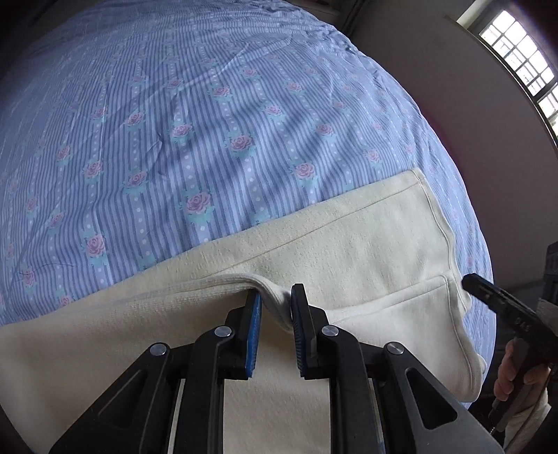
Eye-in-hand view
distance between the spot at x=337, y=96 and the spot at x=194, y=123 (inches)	8.2
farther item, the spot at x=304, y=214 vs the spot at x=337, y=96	spot at x=337, y=96
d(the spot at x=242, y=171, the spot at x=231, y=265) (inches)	3.3
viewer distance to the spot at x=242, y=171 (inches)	7.3
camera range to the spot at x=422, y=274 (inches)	8.2
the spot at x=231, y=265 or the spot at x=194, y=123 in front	spot at x=231, y=265
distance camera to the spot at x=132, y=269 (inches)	5.6
